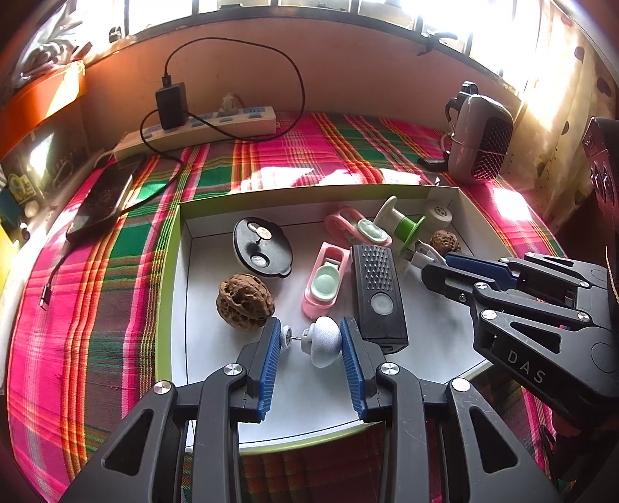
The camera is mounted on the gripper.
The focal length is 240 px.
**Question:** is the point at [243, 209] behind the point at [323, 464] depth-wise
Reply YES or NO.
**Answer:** YES

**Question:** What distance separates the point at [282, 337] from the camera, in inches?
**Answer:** 4.6

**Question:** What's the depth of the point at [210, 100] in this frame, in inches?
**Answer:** 13.1

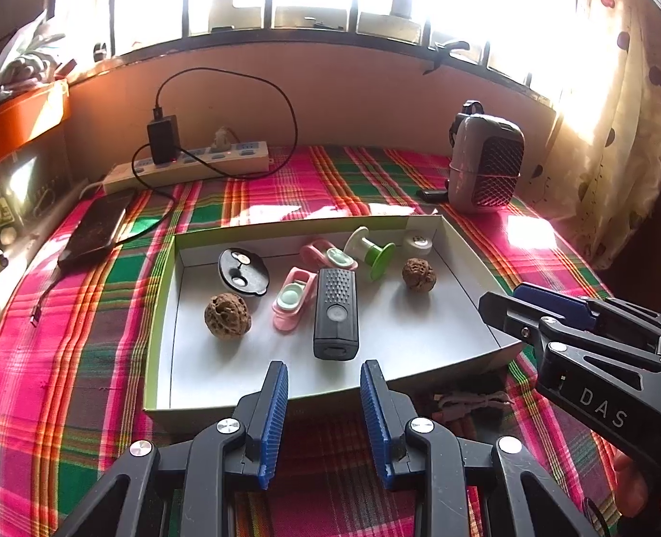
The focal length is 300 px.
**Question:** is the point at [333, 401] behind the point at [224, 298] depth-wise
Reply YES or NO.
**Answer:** NO

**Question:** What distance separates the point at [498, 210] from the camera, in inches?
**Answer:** 15.5

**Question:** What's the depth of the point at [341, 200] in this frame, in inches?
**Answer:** 13.6

